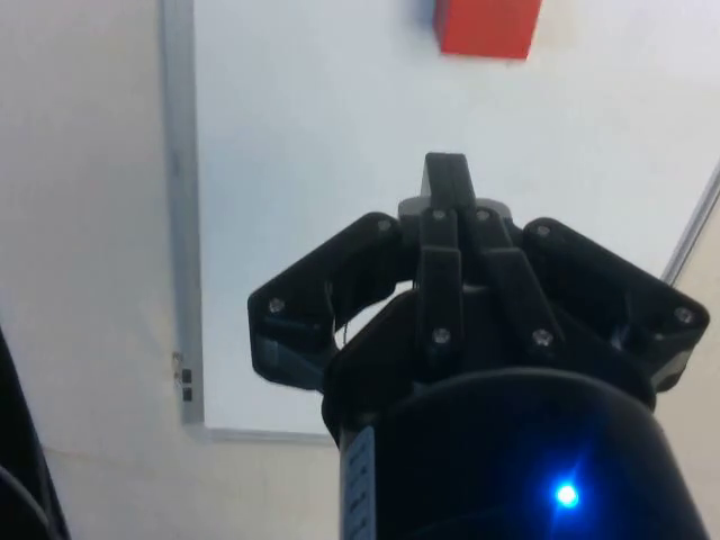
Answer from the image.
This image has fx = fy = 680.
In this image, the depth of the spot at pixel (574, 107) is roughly 46 centimeters.
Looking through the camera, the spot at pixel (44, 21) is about 43 centimeters away.
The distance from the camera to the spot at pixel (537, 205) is 51 centimeters.
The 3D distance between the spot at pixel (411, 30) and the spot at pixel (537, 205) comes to 16 centimeters.
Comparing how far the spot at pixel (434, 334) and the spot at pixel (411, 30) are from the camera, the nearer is the spot at pixel (434, 334).
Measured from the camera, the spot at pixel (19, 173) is 50 centimeters away.
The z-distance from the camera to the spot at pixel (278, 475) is 73 centimeters.
